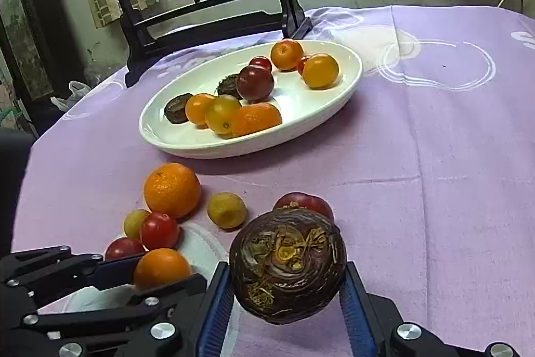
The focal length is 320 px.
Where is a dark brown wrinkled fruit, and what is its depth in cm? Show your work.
Position in the image: (289, 254)
Opposite edges: (231, 273), (345, 257)
Apparent span = √((345 − 231)² + (273 − 257)²) = 115 px
Physical span ≈ 4.1 cm
Distance = focal length × physical span / apparent span = 320 × 4.1 / 115 = 11.4 cm
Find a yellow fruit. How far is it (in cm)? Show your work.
Position in the image: (226, 207)
Opposite edges: (214, 222), (239, 197)
Apparent span = √((239 − 214)² + (222 − 197)²) = 35 px
Physical span ≈ 2.5 cm
Distance = focal length × physical span / apparent span = 320 × 2.5 / 35 = 22.9 cm
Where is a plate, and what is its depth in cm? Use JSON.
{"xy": [312, 113], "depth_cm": 25.1}
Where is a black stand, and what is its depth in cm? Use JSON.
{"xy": [145, 47], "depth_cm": 59.2}
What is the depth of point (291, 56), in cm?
38.7
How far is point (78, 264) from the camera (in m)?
0.160
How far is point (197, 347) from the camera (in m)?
0.073
